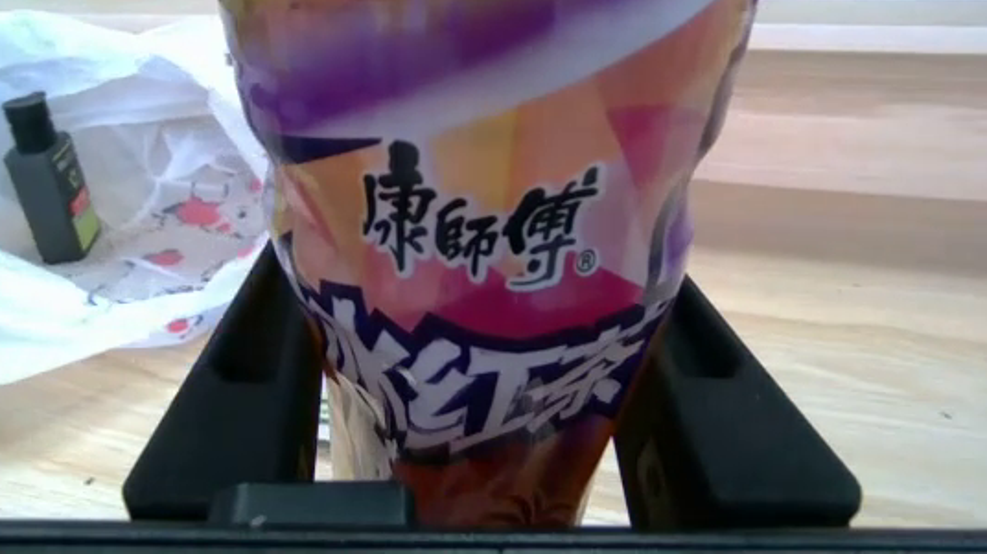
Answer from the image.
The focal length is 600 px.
1. Is the bottle wider than 3cm across? Reply YES or NO.
YES
2. Which way must the bottle move to be centred horizontally in the photo, right or left?
right
